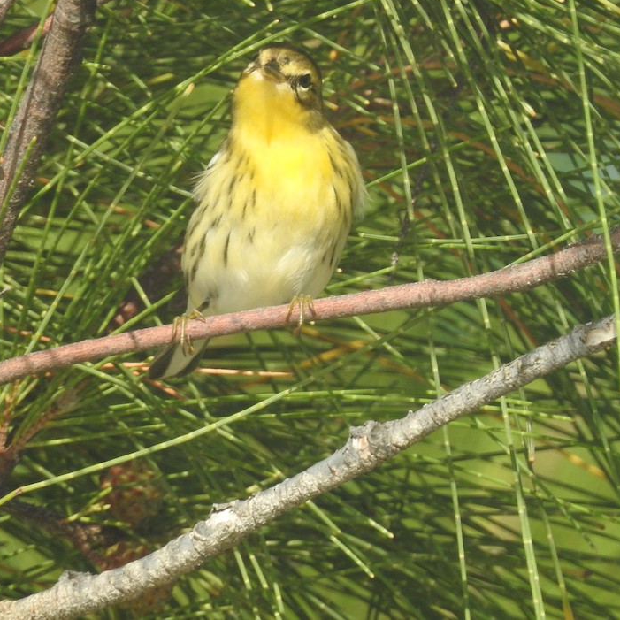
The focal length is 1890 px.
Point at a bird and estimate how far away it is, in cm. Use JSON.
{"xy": [269, 202], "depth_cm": 69.2}
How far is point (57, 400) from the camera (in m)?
0.539
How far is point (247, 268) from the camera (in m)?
0.712
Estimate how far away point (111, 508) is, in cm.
58.0
